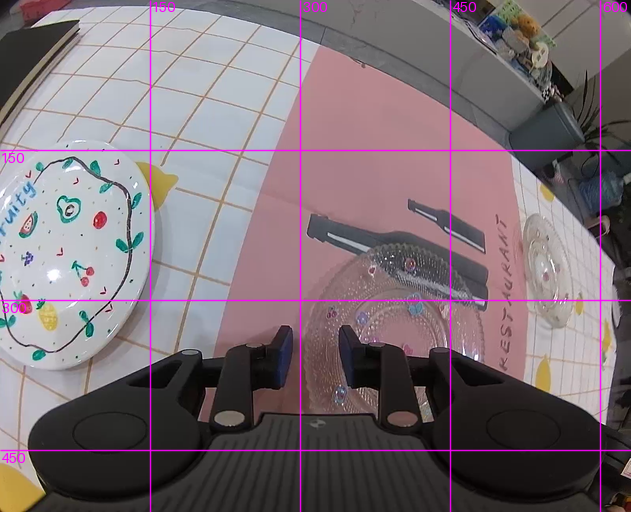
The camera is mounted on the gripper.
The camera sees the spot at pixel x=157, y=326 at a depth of 144 mm.
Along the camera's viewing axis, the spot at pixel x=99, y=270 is 134 mm out.
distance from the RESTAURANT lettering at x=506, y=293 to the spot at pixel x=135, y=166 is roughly 331 mm
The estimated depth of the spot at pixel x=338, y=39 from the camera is 943 mm.
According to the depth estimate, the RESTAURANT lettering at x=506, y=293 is 250 mm from the camera.
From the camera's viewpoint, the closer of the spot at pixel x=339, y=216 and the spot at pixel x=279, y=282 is the spot at pixel x=279, y=282.
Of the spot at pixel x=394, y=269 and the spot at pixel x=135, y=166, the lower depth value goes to the spot at pixel x=135, y=166.
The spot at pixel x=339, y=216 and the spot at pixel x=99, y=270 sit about 160 mm from each other.
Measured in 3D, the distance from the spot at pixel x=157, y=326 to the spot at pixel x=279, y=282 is 77 mm.
